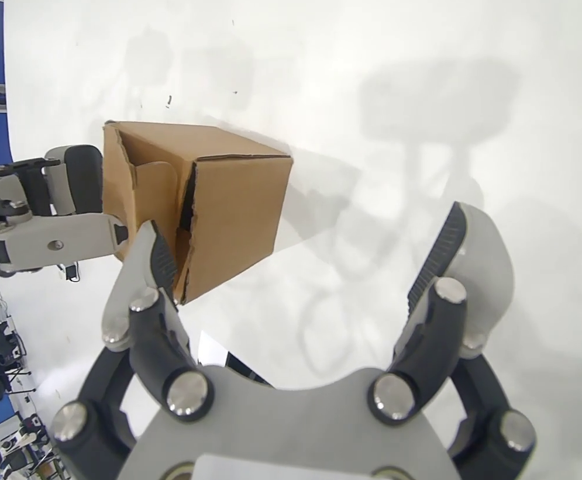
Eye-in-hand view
[request] Check whether the distance from the camera to the point at (352, 337) is below 10 cm.
A. Yes
B. No
[reply] B
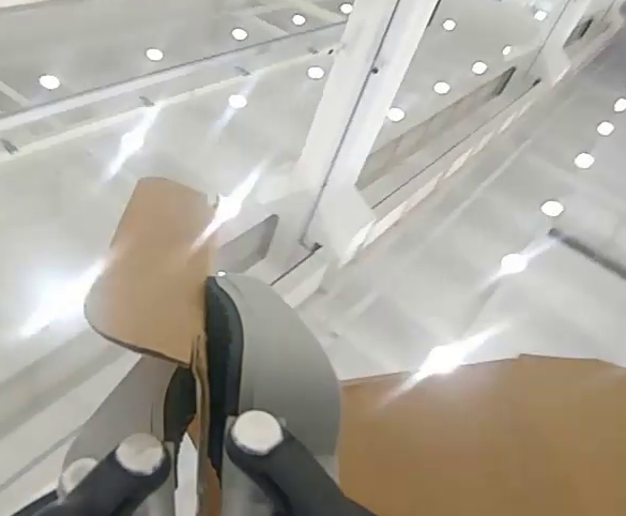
[request] Check whether the distance from the camera to the point at (139, 231) is below 29 cm.
A. No
B. Yes
[reply] B
